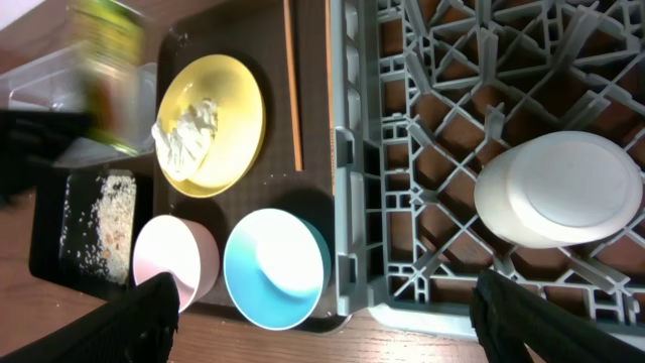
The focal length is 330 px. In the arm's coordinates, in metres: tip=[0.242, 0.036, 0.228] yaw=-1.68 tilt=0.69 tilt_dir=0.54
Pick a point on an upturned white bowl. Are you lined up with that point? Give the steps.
Upturned white bowl: pixel (559, 187)
Going straight down, the gripper lands at: (431, 242)
Error right in the picture: about 0.079 m
Error up in the picture: about 0.039 m
Picture right, in the arm's axes = (cos(yaw), sin(yaw)) = (cos(-1.68), sin(-1.68)) = (-0.109, -0.994)
Picture up, in the arm's axes = (-sin(yaw), cos(yaw)) = (0.994, -0.109)
Move = error right * picture right + error up * picture up = 0.079 * (-0.109, -0.994) + 0.039 * (0.994, -0.109) = (0.030, -0.083) m
New position = tip + move = (0.242, 0.036) + (0.030, -0.083) = (0.272, -0.047) m
Length of the move = sqrt(0.030^2 + (-0.083)^2) = 0.088 m
Lined up (within 0.02 m)? 0.088 >= 0.02, so no
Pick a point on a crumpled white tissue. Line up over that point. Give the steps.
Crumpled white tissue: pixel (186, 135)
Going straight down, the gripper lands at: (431, 242)
Error right in the picture: about -0.291 m
Error up in the picture: about 0.123 m
Picture right, in the arm's axes = (cos(yaw), sin(yaw)) = (cos(-1.68), sin(-1.68)) = (-0.109, -0.994)
Picture up, in the arm's axes = (-sin(yaw), cos(yaw)) = (0.994, -0.109)
Move = error right * picture right + error up * picture up = -0.291 * (-0.109, -0.994) + 0.123 * (0.994, -0.109) = (0.154, 0.276) m
New position = tip + move = (0.242, 0.036) + (0.154, 0.276) = (0.396, 0.312) m
Length of the move = sqrt(0.154^2 + 0.276^2) = 0.316 m
Lined up before moving (within 0.02 m)? 0.316 >= 0.02, so no
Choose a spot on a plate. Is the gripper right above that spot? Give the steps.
Plate: pixel (237, 101)
Going straight down, the gripper lands at: (431, 242)
Error right in the picture: about -0.230 m
Error up in the picture: about 0.166 m
Picture right, in the arm's axes = (cos(yaw), sin(yaw)) = (cos(-1.68), sin(-1.68)) = (-0.109, -0.994)
Picture up, in the arm's axes = (-sin(yaw), cos(yaw)) = (0.994, -0.109)
Move = error right * picture right + error up * picture up = -0.230 * (-0.109, -0.994) + 0.166 * (0.994, -0.109) = (0.190, 0.211) m
New position = tip + move = (0.242, 0.036) + (0.190, 0.211) = (0.432, 0.247) m
Length of the move = sqrt(0.190^2 + 0.211^2) = 0.284 m
Lined up (within 0.02 m)? 0.284 >= 0.02, so no
